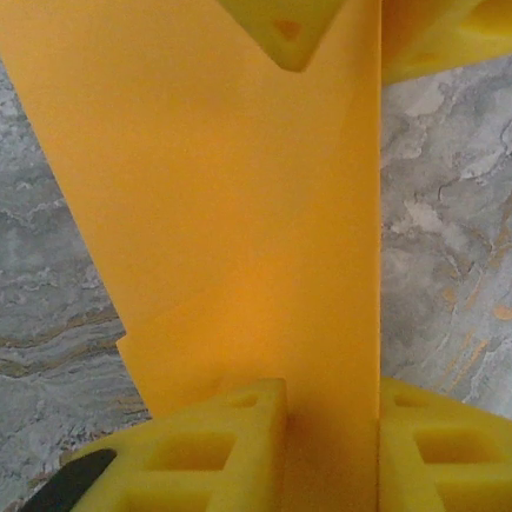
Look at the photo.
Please tell me if, in the camera image, the end effector must shift up or down to be aimed at the orange-yellow paper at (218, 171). It's up.
What lateral correction lines the TCP up with the orange-yellow paper? It comes to 0.026 metres left.
